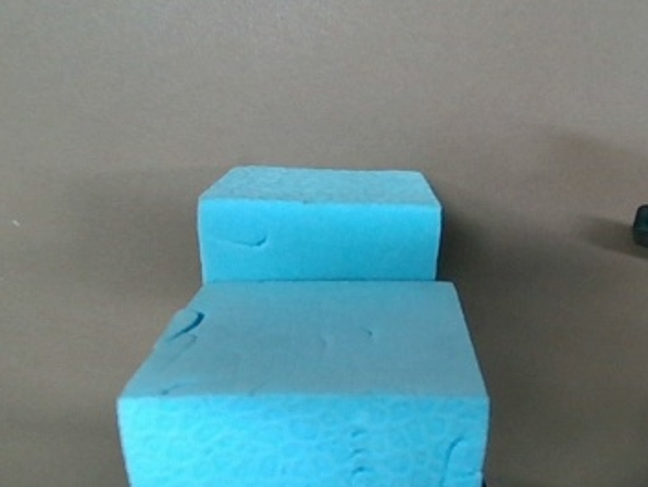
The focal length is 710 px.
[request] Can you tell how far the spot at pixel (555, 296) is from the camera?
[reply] The depth is 236 mm.
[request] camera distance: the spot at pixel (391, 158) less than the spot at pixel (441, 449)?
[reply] No.
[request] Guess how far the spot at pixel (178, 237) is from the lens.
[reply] Depth: 229 mm.
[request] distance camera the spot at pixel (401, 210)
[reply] I'd estimate 168 mm.
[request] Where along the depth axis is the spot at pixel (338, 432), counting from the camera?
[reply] Close to 111 mm.
